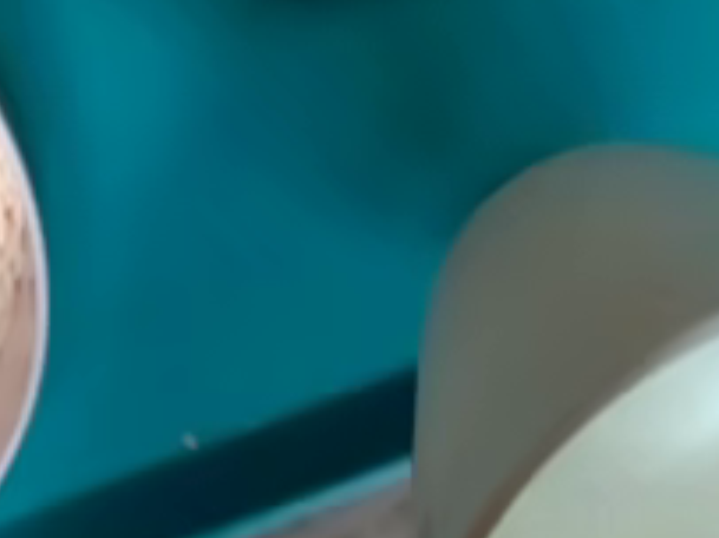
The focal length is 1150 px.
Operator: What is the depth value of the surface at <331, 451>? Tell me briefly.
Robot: 0.219 m.
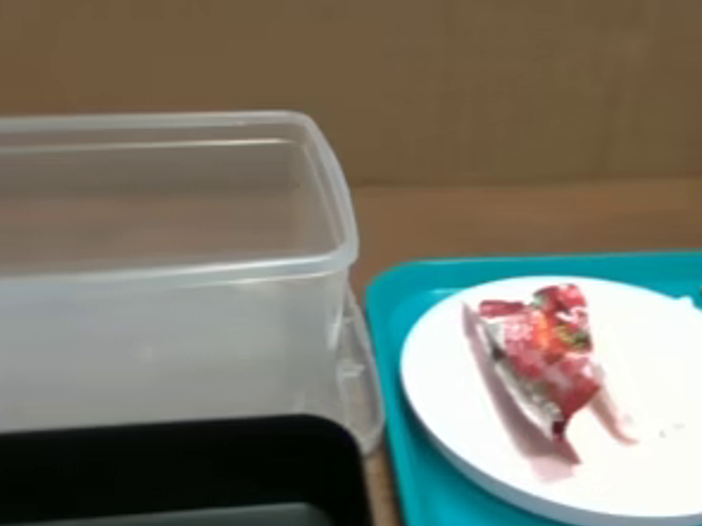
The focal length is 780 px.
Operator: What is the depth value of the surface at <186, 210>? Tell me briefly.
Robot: 0.463 m.
